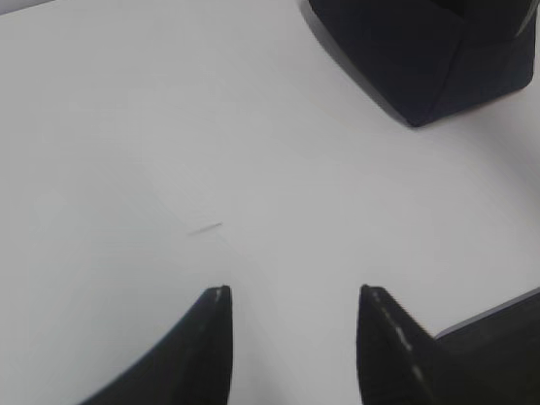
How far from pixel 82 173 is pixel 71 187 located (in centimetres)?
1.6

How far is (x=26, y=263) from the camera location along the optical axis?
1.243ft

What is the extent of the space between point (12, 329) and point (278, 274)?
19.5 cm

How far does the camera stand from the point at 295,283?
349mm

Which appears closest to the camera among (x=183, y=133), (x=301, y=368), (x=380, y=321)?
(x=380, y=321)

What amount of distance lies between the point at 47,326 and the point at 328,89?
1.006 ft

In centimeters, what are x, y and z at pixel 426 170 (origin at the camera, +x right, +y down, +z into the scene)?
(12.8, -2.6, 38.9)

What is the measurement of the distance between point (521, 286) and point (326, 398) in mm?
160

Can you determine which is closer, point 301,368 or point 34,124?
point 301,368

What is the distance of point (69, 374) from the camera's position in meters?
0.33

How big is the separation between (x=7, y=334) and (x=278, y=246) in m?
0.20

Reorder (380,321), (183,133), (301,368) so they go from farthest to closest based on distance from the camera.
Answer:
(183,133) → (301,368) → (380,321)

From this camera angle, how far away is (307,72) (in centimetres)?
46.3

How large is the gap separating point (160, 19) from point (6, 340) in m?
0.36

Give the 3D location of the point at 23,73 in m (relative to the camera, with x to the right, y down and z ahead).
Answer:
(-0.258, -0.136, 0.509)

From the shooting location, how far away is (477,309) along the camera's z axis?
330 mm

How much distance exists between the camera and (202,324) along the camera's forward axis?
0.10 m

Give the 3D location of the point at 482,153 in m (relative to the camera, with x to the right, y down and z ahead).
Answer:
(0.176, -0.040, 0.395)

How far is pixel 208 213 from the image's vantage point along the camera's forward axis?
38.8 cm

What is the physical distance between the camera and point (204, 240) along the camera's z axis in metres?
0.37

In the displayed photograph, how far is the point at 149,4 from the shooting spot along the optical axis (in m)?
0.55

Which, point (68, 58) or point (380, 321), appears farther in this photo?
point (68, 58)

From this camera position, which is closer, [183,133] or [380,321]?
[380,321]
